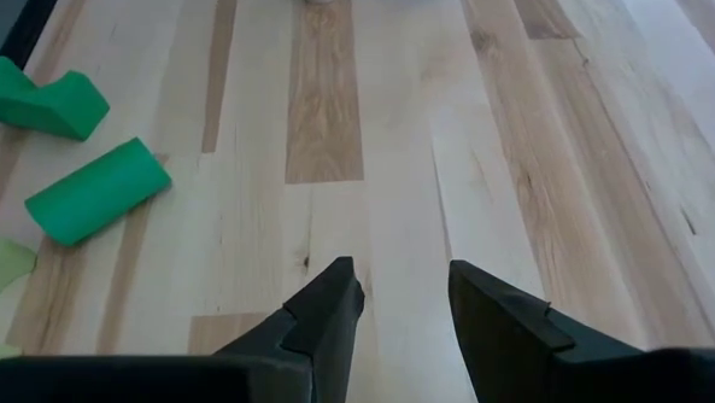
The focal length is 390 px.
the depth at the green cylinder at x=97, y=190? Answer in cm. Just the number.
20.0
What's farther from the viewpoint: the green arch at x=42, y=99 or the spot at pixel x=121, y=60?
spot at pixel x=121, y=60
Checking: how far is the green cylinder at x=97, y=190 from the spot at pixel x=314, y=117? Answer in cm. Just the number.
12.6
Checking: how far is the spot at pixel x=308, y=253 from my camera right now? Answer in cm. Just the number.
20.8
